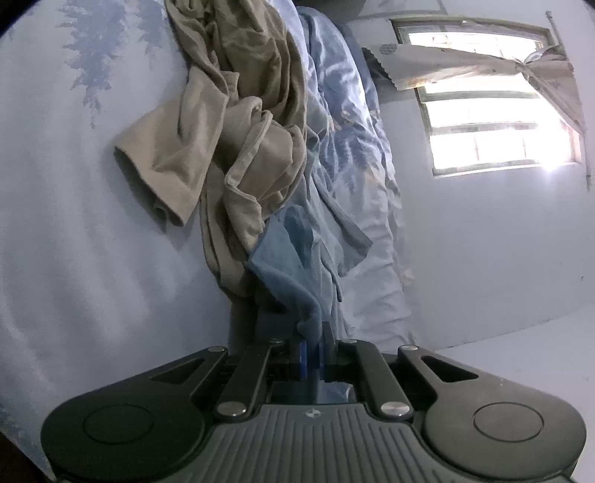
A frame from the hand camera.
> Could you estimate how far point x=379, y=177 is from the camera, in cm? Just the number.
96.2
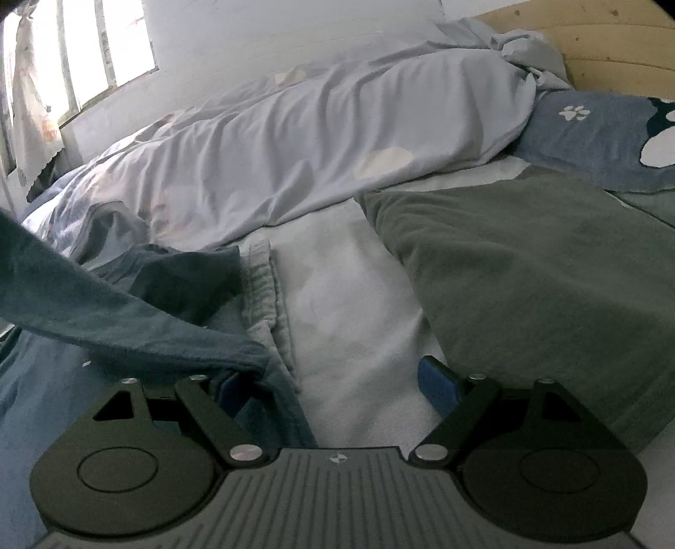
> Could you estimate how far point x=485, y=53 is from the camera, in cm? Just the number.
47.5
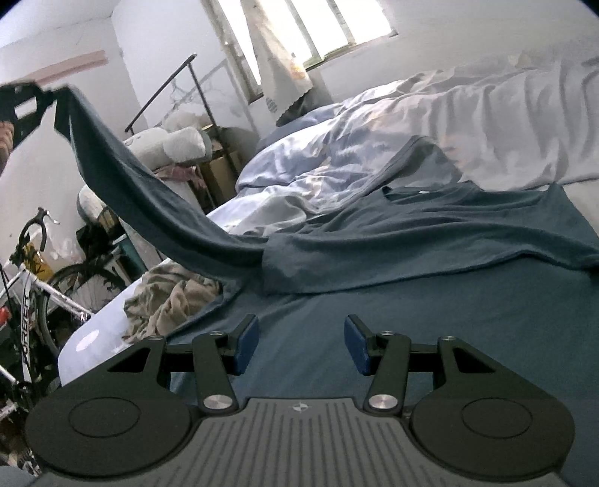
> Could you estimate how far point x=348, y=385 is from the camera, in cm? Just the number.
20.8
